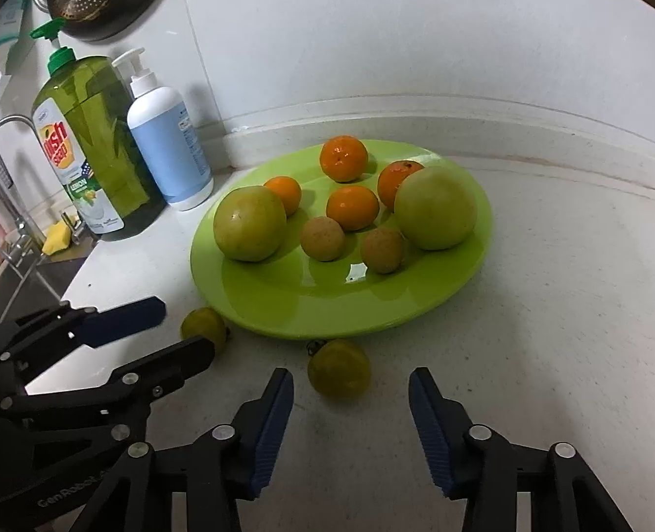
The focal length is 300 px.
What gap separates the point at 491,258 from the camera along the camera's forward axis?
0.178 m

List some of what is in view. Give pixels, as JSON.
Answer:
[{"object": "dish-soap bottle", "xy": [97, 153]}]

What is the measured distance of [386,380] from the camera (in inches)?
5.42

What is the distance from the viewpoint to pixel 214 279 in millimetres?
186

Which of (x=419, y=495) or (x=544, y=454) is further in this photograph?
(x=419, y=495)

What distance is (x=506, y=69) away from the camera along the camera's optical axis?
209 mm

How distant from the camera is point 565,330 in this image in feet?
0.430

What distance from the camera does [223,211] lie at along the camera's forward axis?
0.187 metres

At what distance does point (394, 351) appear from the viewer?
148 millimetres

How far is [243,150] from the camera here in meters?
0.324

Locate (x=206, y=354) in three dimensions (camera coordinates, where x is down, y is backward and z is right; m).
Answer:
(0.042, -0.135, -0.060)

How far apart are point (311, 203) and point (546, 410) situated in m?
0.220

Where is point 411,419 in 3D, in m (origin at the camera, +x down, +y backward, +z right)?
(0.070, -0.122, 0.038)

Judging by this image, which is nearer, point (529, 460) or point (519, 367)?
point (529, 460)

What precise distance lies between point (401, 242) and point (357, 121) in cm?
17.4

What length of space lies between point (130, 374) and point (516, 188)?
0.994 feet

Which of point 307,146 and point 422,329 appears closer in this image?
point 422,329

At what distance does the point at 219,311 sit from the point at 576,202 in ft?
1.004
